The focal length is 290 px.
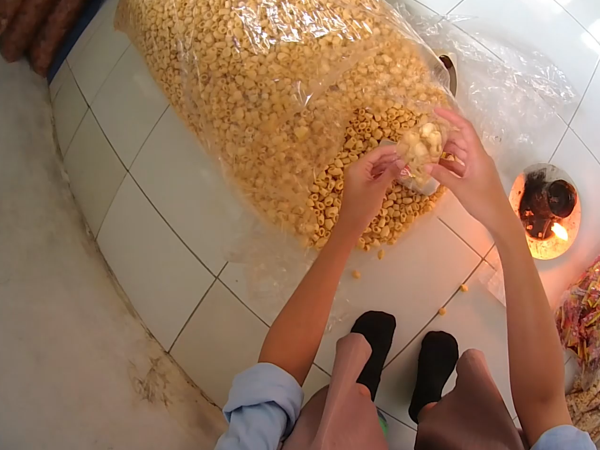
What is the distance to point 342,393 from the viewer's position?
0.249 m

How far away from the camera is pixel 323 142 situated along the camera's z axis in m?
0.480

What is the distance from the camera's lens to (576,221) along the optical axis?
0.403m

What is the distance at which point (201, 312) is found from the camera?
63.5 cm

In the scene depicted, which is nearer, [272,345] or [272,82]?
[272,345]

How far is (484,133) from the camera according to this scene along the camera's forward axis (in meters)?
0.419

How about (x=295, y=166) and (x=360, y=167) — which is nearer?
(x=360, y=167)

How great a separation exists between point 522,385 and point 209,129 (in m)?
0.579

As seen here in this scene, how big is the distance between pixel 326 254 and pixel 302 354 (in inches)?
4.80

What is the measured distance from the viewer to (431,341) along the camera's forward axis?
507mm

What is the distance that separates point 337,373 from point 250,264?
9.95 inches

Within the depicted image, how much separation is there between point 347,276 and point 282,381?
11.41 inches

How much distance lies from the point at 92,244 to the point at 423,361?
0.933 m

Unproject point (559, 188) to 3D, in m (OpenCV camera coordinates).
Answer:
(0.476, -0.071, 0.377)

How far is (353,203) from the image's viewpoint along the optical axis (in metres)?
0.342

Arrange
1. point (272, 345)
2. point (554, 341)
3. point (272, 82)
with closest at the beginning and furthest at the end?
point (554, 341) < point (272, 345) < point (272, 82)

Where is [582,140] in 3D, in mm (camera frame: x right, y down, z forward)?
(640, -204, 410)

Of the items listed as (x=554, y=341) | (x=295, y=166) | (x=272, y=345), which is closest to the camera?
(x=554, y=341)

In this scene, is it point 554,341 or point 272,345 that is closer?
point 554,341

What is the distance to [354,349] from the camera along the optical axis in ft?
1.022

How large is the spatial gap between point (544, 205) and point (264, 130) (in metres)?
0.518

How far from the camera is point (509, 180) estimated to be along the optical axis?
45.8 centimetres

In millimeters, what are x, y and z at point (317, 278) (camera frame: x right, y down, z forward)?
(19, 61, 331)
